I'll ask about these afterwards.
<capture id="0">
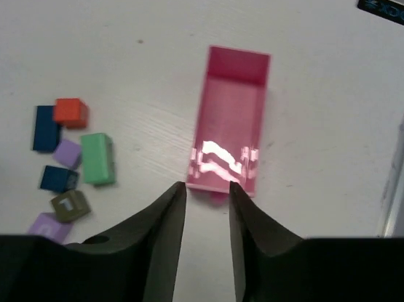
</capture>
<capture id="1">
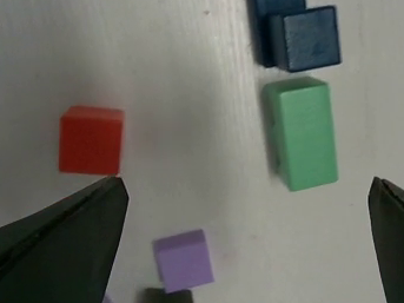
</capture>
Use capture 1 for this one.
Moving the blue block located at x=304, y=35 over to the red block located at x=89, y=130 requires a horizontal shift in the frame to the left.
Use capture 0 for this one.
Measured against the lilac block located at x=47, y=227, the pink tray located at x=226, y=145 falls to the right in the image.
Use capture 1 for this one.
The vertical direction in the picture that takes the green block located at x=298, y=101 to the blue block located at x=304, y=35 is up.
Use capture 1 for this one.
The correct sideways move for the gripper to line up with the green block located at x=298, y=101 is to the right.
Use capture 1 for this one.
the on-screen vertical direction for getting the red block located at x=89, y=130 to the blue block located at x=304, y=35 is up
